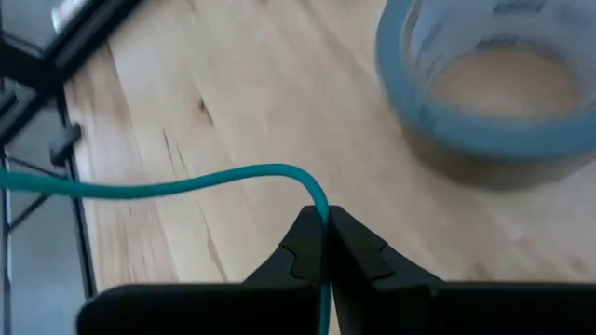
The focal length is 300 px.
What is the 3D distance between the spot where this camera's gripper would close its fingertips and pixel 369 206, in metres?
0.09

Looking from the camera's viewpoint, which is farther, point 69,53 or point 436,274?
point 69,53

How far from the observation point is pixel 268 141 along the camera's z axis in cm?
23.6

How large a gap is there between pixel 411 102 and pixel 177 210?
0.710 feet

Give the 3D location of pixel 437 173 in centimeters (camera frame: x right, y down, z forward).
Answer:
(8.2, 0.5, 17.7)

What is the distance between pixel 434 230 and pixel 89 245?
1.055 feet

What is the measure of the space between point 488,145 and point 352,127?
11.0 centimetres

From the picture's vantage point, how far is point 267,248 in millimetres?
214

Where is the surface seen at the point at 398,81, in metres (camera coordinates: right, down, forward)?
(0.042, -0.034, 0.124)

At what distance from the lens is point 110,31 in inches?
15.27

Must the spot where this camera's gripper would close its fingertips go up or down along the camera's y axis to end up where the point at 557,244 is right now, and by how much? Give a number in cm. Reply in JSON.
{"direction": "down", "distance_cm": 2.0}

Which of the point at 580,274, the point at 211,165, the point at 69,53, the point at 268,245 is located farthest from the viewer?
the point at 69,53

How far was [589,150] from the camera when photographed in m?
0.09

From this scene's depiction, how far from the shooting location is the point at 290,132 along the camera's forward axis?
0.23 m

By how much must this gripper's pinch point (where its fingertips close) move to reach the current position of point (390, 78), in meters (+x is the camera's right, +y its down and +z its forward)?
(0.028, -0.054, 0.016)

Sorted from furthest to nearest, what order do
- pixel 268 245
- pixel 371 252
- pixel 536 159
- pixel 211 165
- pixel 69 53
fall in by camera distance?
pixel 69 53 → pixel 211 165 → pixel 268 245 → pixel 536 159 → pixel 371 252

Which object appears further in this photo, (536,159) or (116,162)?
(116,162)

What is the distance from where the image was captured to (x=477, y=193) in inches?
6.48

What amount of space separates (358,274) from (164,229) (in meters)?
0.24

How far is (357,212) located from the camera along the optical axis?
0.19 meters

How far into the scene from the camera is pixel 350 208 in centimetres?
19.5

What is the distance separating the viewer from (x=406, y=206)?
0.590 feet

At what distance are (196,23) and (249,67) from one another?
0.335ft

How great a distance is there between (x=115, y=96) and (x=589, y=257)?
42.6 centimetres

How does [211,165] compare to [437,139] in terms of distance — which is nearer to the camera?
[437,139]

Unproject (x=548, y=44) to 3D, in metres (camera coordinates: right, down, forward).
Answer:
(0.138, -0.067, 0.165)

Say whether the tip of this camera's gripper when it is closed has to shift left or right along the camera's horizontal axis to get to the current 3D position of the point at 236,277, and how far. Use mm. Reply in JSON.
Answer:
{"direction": "left", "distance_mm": 55}
